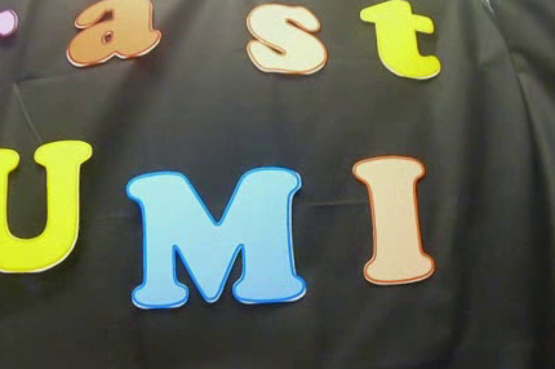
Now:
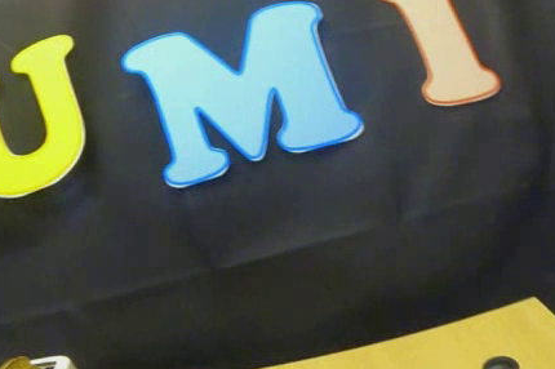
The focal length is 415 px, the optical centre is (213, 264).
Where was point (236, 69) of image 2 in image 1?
[217, 219]
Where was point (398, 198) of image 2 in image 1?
[318, 351]
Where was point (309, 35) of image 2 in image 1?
[284, 203]
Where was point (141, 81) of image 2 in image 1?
[136, 208]
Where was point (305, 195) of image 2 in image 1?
[242, 338]
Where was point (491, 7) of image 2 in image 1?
[451, 193]
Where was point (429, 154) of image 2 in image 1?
[354, 322]
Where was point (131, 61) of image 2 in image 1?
[133, 188]
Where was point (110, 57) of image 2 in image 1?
[118, 176]
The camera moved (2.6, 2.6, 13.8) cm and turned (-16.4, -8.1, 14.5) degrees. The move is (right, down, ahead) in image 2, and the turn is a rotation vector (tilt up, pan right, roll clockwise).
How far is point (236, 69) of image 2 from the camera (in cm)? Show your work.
Same point in image 1: (217, 219)
Lens distortion: too large to triangulate
Depth by eye ≈ 62.3 cm
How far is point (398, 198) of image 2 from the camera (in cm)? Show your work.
Same point in image 1: (318, 351)
Lens distortion: too large to triangulate
Depth by eye ≈ 64.4 cm
